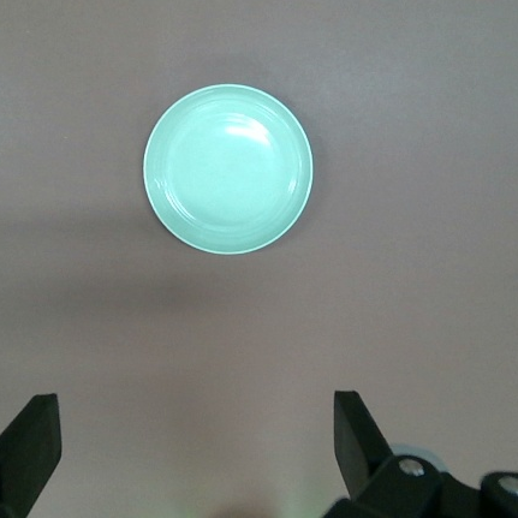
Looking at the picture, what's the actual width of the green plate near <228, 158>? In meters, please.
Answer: 0.20
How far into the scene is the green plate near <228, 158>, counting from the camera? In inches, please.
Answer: 22
